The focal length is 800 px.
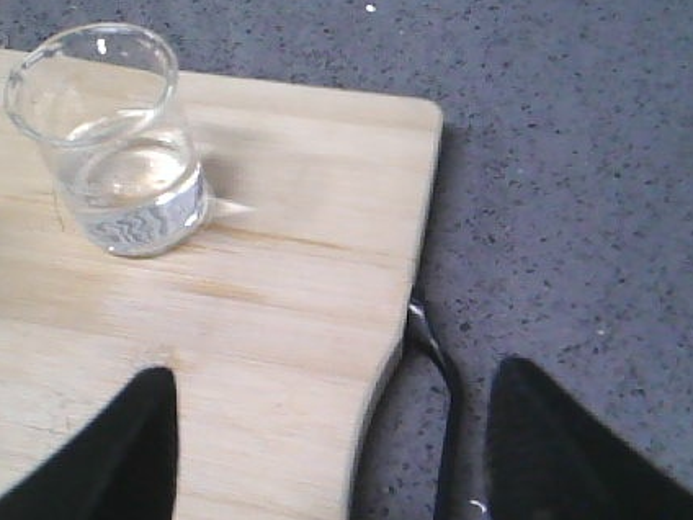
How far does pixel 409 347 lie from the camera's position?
25.7cm

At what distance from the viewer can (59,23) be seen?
36.1 cm

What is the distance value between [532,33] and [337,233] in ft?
0.473

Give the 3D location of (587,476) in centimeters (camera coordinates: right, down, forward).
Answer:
(2.5, 2.2, 8.5)

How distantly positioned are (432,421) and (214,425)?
2.57 inches

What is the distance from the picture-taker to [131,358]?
243 mm

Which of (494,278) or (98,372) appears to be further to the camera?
(494,278)

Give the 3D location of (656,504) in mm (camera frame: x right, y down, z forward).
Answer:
(30, 23, 80)

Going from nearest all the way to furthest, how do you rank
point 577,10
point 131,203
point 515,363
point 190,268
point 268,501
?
point 515,363 < point 268,501 < point 131,203 < point 190,268 < point 577,10

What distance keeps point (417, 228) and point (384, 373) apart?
2.03 inches

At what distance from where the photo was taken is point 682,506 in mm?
80

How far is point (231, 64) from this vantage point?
340 millimetres

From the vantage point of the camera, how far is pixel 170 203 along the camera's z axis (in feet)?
0.816

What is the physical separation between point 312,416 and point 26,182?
0.453ft

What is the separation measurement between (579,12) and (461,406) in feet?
0.657

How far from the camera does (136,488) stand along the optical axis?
93mm

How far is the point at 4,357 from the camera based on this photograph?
0.804 ft

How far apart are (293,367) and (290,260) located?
38 millimetres

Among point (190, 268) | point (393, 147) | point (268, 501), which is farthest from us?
point (393, 147)

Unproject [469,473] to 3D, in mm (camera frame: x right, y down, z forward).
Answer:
(36, 61, 237)

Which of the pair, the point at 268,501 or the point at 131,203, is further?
the point at 131,203

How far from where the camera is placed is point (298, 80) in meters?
0.332

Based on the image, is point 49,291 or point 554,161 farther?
point 554,161
